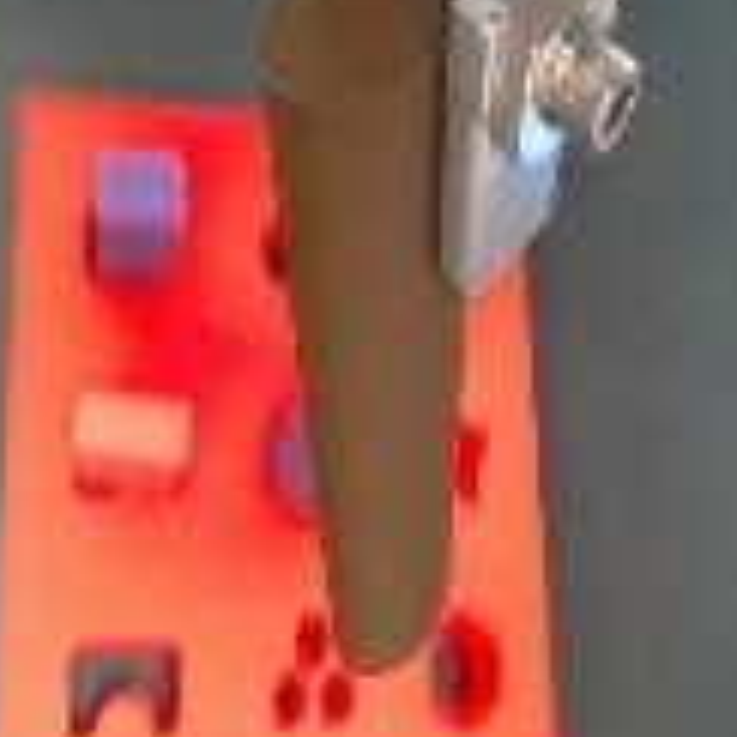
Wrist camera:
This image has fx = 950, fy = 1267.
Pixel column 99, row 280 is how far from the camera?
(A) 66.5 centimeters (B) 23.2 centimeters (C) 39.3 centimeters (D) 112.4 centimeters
(C) 39.3 centimeters
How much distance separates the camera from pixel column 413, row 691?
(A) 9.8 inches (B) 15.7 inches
(B) 15.7 inches
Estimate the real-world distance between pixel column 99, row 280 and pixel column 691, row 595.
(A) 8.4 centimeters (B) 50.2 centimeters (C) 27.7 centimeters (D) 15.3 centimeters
(C) 27.7 centimeters
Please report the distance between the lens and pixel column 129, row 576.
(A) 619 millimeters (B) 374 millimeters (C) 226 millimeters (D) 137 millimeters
(B) 374 millimeters
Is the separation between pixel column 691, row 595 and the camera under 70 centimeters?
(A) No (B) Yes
(B) Yes
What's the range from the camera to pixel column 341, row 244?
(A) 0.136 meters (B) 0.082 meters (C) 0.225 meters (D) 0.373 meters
(A) 0.136 meters
